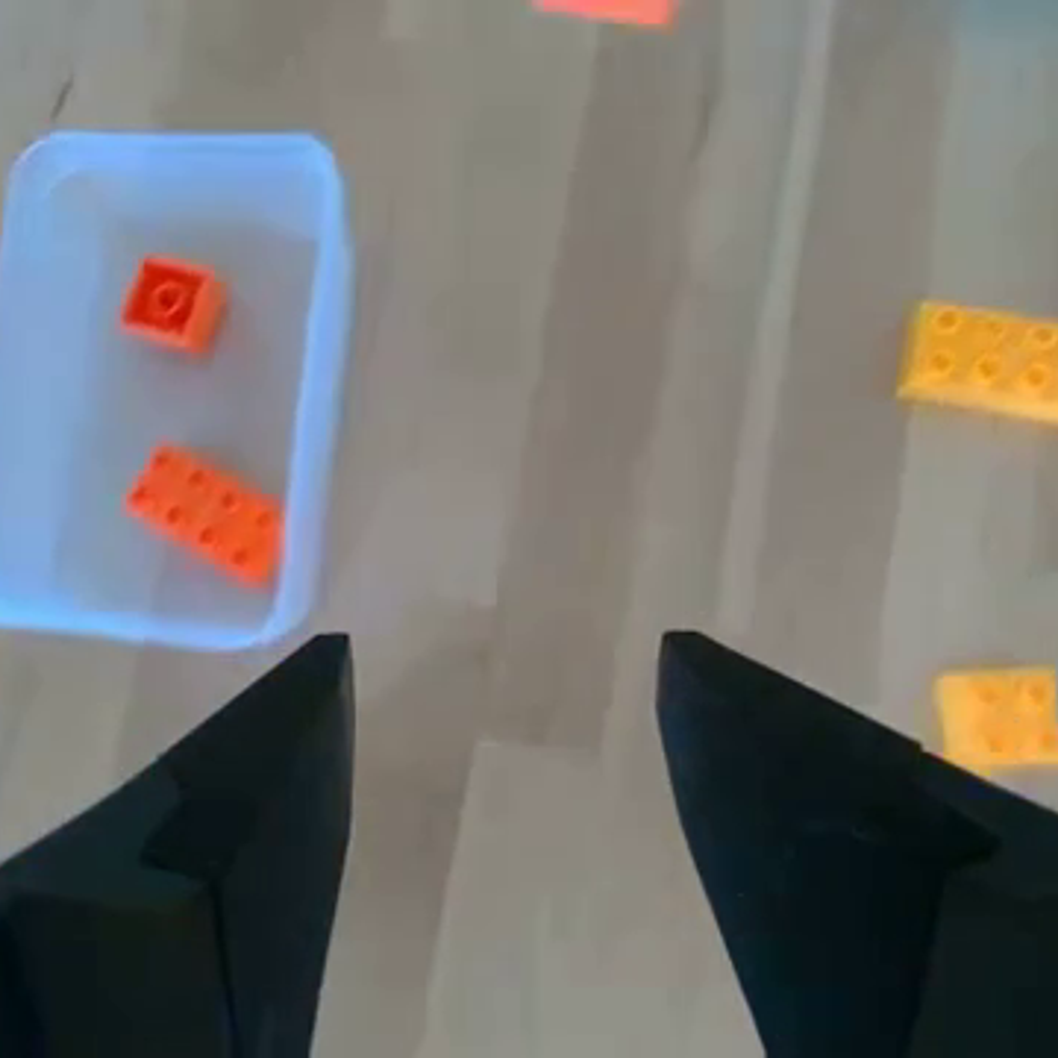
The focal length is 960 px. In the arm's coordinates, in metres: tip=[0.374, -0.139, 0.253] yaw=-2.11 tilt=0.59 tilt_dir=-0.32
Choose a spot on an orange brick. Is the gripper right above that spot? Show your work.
Orange brick: at (997, 703)
Spot straight below the gripper: (554, 725)
Error right in the image: about 0.151 m
Error up in the image: about 0.007 m
Image right, in the arm's axes = (cos(yaw), sin(yaw)) = (cos(-2.11), sin(-2.11)) = (-0.513, -0.858)
Image up, in the arm's axes = (-sin(yaw), cos(yaw)) = (0.858, -0.513)
Move = error right * image right + error up * image up = 0.151 * (-0.513, -0.858) + 0.007 * (0.858, -0.513) = (-0.071, -0.133) m
Goal = tip + move = (0.374, -0.139) + (-0.071, -0.133) = (0.303, -0.272) m
Distance to move = sqrt((-0.071)^2 + (-0.133)^2) = 0.151 m
Lined up (within 0.02 m)? 0.151 >= 0.02, so no
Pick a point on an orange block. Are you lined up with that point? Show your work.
Orange block: at (201, 509)
Spot straight below the gripper: (554, 725)
Error right in the image: about -0.136 m
Error up in the image: about 0.083 m
Image right, in the arm's axes = (cos(yaw), sin(yaw)) = (cos(-2.11), sin(-2.11)) = (-0.513, -0.858)
Image up, in the arm's axes = (-sin(yaw), cos(yaw)) = (0.858, -0.513)
Move = error right * image right + error up * image up = -0.136 * (-0.513, -0.858) + 0.083 * (0.858, -0.513) = (0.141, 0.074) m
Goal = tip + move = (0.374, -0.139) + (0.141, 0.074) = (0.515, -0.065) m
Distance to move = sqrt(0.141^2 + 0.074^2) = 0.159 m
Lined up (within 0.02 m)? 0.159 >= 0.02, so no
